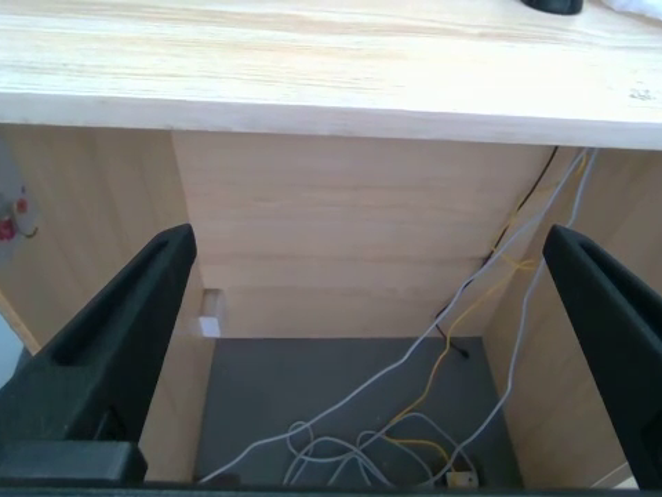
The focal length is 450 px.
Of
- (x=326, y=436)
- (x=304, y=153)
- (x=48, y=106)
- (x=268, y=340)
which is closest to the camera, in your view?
(x=48, y=106)

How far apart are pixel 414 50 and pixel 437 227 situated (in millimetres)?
708

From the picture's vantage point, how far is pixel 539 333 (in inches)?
38.56

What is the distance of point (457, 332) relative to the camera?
123.9cm

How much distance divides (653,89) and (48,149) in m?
0.475

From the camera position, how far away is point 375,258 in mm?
1022

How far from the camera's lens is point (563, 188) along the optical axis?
879 millimetres

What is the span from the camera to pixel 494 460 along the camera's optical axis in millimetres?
1063

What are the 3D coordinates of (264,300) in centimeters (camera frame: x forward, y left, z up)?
(111.0, 16.4, -12.7)

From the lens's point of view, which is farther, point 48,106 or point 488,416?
point 488,416

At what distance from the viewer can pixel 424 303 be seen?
1145 mm

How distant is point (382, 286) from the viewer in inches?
43.15

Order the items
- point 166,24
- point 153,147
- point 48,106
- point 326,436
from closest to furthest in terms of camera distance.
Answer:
point 48,106 < point 166,24 < point 153,147 < point 326,436

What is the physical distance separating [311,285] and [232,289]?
0.184 meters

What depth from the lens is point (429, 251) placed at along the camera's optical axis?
1.014m

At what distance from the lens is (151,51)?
26.2cm

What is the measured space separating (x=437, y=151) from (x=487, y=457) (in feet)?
2.402

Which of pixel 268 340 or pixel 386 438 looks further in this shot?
pixel 268 340

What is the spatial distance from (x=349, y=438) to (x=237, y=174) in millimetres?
656

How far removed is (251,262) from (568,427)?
72.9cm

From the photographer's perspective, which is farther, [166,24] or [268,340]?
[268,340]

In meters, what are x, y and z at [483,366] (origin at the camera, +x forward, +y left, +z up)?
(1.195, -0.402, -0.313)

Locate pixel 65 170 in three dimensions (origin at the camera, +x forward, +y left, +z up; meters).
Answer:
(0.445, 0.257, 0.075)
